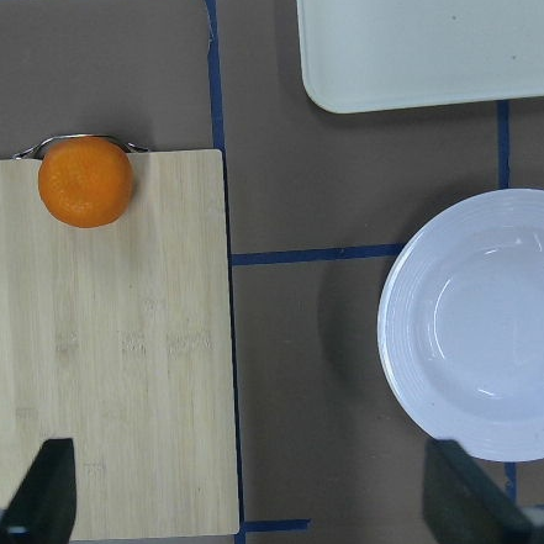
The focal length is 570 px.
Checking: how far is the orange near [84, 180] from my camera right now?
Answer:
43 cm.
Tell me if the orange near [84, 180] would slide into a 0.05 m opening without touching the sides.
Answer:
No.
